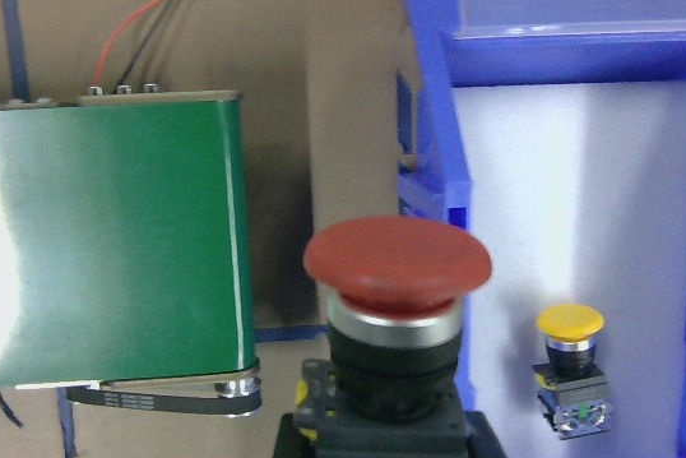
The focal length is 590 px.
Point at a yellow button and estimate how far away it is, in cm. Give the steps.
Position in the image: (569, 323)
Opposite edges: (536, 323), (603, 323)
Apparent size = 603 - 536 = 67 px
True size: about 3.9 cm
Depth = focal length * true size / apparent size = 590 * 3.9 / 67 = 34.3 cm
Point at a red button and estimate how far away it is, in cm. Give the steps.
Position in the image: (393, 265)
Opposite edges: (305, 267), (490, 267)
Apparent size = 490 - 305 = 185 px
True size: about 4.3 cm
Depth = focal length * true size / apparent size = 590 * 4.3 / 185 = 13.7 cm
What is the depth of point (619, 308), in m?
0.38
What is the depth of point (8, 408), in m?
0.41
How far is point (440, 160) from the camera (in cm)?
26.3
